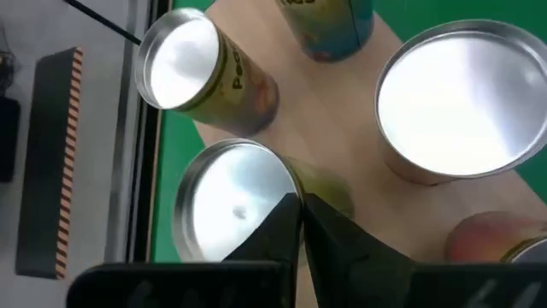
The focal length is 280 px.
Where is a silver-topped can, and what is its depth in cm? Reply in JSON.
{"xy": [200, 79], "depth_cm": 16.6}
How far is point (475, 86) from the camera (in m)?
0.113
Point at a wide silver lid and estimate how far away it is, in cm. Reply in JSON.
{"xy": [462, 89], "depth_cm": 11.4}
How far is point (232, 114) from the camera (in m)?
0.205
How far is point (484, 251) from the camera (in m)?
0.126
